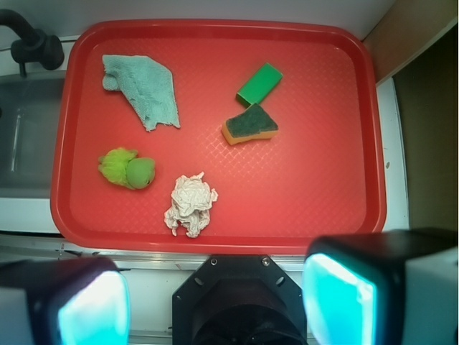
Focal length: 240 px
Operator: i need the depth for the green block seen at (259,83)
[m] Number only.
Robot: 0.286
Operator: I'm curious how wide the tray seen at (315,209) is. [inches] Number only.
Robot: 15.6
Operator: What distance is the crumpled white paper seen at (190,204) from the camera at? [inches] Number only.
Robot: 9.9
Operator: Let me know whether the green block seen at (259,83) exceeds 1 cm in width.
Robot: yes
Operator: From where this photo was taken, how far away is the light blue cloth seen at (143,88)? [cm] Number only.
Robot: 28.7
